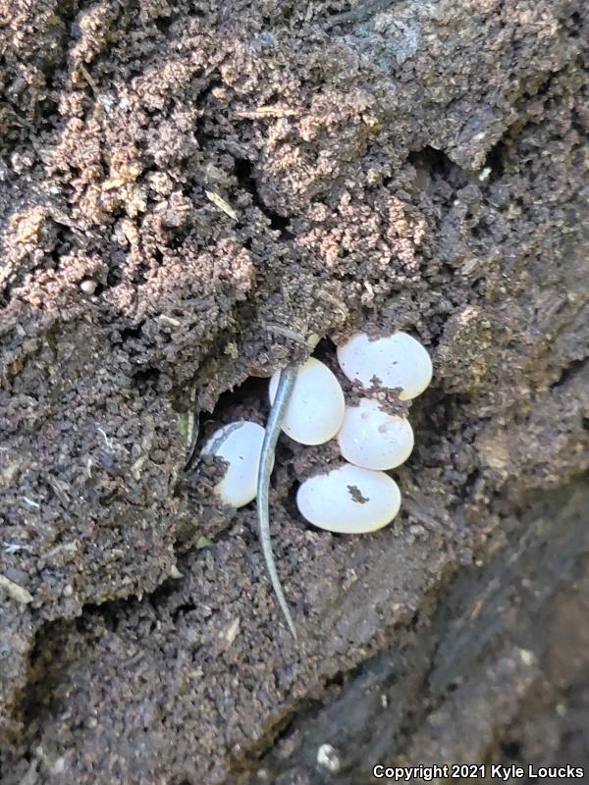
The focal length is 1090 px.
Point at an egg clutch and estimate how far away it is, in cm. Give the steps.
Pixel: (340, 422)
Opposite edges: (234, 506), (428, 355)
Size in the image = √((428 - 234)² + (506 - 355)²) = 246 px
Physical size ≈ 3.3 cm
Distance from the camera = focal length · physical size / size in the image = 1090 · 3.3 / 246 = 14.6 cm
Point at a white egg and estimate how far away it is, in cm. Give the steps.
Pixel: (349, 499)
Opposite edges: (296, 500), (400, 499)
Size in the image = √((400 - 296)² + (500 - 499)²) = 104 px
Physical size ≈ 1.4 cm
Distance from the camera = focal length · physical size / size in the image = 1090 · 1.4 / 104 = 14.7 cm
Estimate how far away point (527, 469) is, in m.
0.156
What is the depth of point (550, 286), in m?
0.152
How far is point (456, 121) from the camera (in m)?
0.146
